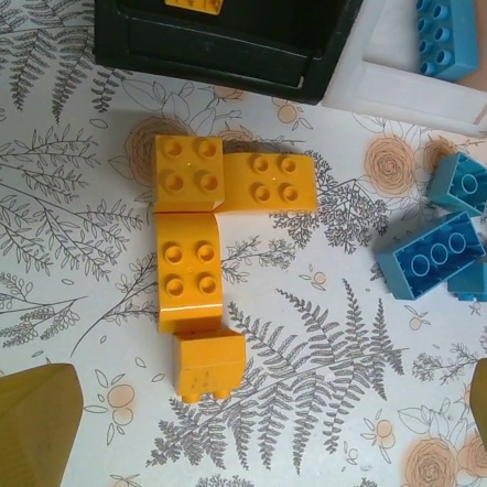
Input: If the robot picked up the light blue lego at (447,46), which horizontal direction would it need to carry it to reach the orange-yellow lego at (188,161)?
Output: left
Input: Which horizontal direction in the frame leads the white container at (377,82) to the orange-yellow lego at (188,161)?
Output: left
Input: Say whether the orange-yellow lego at (188,161) appears up or down from the white container at (377,82) in the image.
Output: down
Input: If the light blue lego at (447,46) is your reference, is the orange-yellow lego at (188,161) up or down in this image?
Output: down
